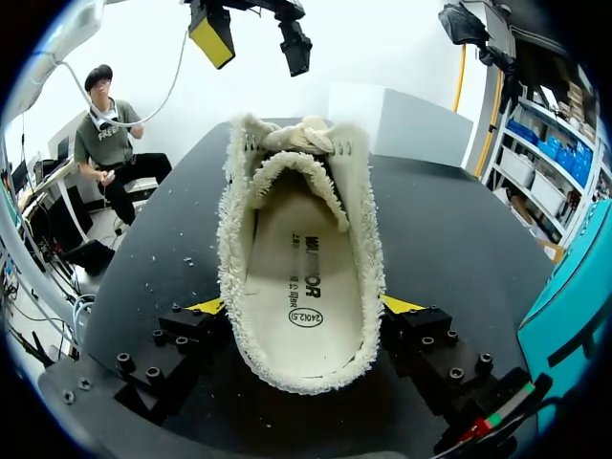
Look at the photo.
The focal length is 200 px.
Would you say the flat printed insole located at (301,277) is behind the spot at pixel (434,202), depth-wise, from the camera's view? no
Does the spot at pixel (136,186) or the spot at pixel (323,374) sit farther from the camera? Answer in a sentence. Between the spot at pixel (136,186) and the spot at pixel (323,374), the greater distance from the camera belongs to the spot at pixel (136,186).
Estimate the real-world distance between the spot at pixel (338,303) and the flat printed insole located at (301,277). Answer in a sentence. distance from the spot at pixel (338,303) to the flat printed insole located at (301,277) is roughly 27 mm
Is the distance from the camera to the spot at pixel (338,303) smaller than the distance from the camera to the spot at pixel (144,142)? yes
